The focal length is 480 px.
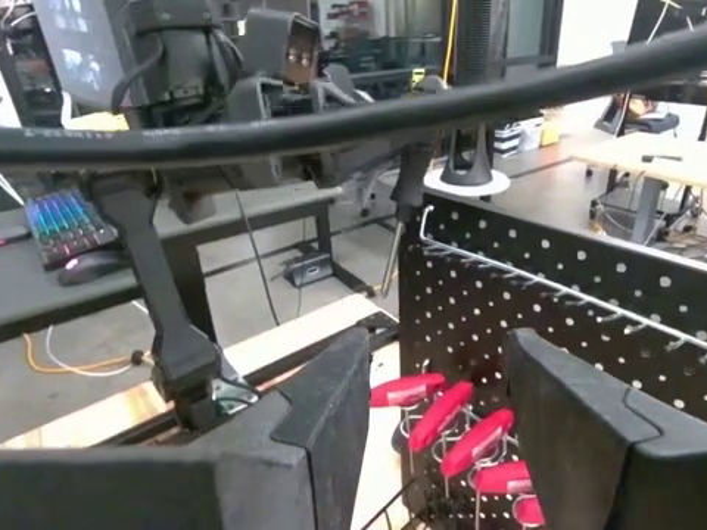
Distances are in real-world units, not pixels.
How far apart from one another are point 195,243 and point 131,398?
0.33 metres

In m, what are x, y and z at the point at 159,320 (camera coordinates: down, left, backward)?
(0.073, 0.253, -0.654)

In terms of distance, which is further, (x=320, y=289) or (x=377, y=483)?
(x=320, y=289)

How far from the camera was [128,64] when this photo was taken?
91.9 centimetres

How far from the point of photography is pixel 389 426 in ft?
2.37

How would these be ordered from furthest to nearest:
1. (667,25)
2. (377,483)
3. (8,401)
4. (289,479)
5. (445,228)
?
1. (667,25)
2. (8,401)
3. (377,483)
4. (445,228)
5. (289,479)

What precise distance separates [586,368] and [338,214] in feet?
11.68

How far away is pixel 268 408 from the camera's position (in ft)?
0.22

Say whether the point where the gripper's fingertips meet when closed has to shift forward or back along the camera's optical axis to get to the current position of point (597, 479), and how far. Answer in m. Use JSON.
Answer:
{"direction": "back", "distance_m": 0.044}

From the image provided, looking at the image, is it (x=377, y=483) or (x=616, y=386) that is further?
(x=377, y=483)

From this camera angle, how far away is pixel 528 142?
14.939 feet

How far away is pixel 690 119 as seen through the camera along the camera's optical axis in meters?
2.79

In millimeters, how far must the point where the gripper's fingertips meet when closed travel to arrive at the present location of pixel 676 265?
218

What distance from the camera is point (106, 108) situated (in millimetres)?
1062

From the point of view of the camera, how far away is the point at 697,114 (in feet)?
8.92

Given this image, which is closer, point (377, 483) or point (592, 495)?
point (592, 495)

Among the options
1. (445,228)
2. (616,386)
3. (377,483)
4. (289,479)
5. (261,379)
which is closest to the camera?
(289,479)

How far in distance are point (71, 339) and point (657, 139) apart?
124.68 inches

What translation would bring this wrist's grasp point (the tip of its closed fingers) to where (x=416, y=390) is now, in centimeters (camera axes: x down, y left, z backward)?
(9.1, -3.4, -30.6)

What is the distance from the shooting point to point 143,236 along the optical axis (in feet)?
2.06

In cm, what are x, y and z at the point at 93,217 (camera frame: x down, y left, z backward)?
(-11.1, 60.0, -116.2)

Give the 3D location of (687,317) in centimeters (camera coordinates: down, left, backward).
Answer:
(3.0, -19.0, -25.3)

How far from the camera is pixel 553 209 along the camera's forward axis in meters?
3.38

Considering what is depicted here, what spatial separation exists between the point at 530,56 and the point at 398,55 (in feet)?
6.29

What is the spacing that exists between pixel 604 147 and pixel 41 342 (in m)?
2.98

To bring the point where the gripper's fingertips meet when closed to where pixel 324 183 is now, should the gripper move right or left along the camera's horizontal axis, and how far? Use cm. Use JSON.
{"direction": "left", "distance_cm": 3.8}

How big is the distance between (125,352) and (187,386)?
1.77m
